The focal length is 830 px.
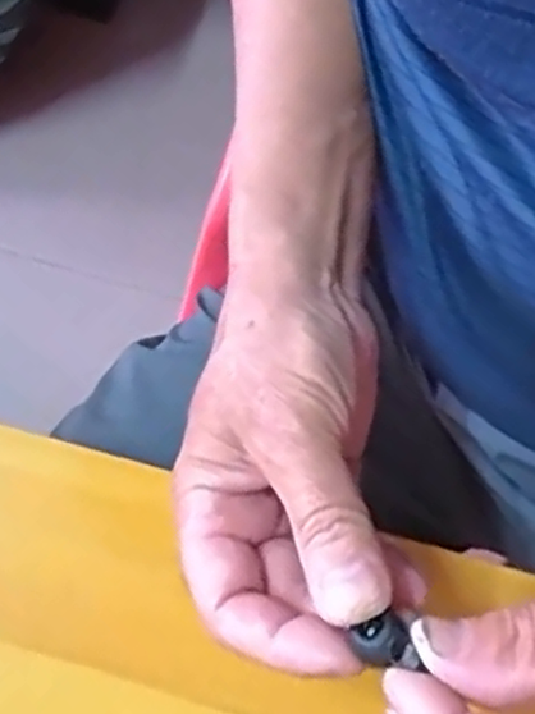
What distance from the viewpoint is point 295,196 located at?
1.028ft

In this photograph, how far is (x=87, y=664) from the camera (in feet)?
1.096

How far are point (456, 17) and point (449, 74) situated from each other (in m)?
0.056

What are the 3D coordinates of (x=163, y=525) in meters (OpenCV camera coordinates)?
(-0.043, 0.065, 0.350)

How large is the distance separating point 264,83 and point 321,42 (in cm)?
3.0

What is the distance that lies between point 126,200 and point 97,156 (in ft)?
0.219

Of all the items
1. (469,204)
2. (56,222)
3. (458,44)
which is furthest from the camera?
(56,222)

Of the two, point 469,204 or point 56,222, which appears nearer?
point 469,204

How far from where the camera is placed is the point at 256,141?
32.2 centimetres

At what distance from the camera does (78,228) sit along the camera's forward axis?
2.783 feet

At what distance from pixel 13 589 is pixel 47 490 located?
3.8 centimetres

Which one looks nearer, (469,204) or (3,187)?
(469,204)

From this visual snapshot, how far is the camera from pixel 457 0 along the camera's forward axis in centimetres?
22.9

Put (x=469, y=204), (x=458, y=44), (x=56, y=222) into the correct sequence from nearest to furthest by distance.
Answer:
(x=458, y=44) → (x=469, y=204) → (x=56, y=222)

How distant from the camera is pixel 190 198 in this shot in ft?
2.748

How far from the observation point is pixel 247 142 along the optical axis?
32.4cm

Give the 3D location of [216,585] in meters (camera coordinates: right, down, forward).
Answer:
(-0.017, 0.069, 0.274)

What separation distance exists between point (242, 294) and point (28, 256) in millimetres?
597

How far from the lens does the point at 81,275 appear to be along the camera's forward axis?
82.9cm

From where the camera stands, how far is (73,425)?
41.2 centimetres

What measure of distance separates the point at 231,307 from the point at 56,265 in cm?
57.9

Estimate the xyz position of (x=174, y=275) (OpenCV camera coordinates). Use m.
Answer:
(-0.094, -0.084, 0.826)
